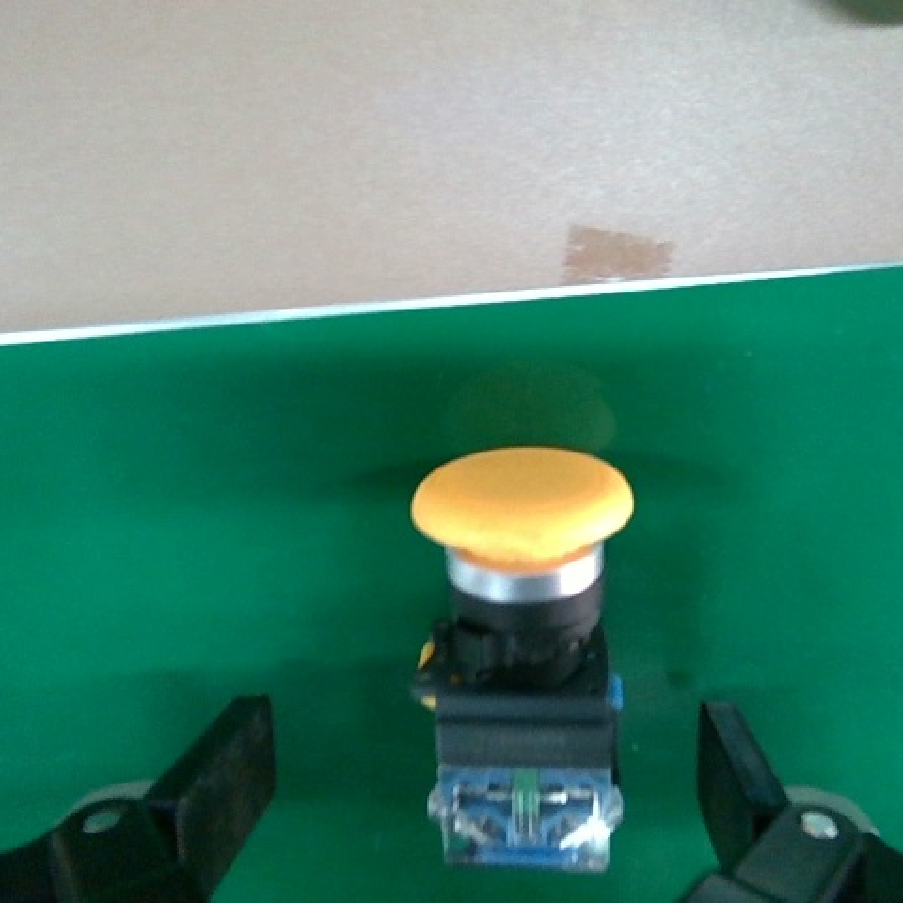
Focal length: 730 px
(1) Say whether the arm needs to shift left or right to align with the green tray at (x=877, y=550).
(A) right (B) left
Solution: A
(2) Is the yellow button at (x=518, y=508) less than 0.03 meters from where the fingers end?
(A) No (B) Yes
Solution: A
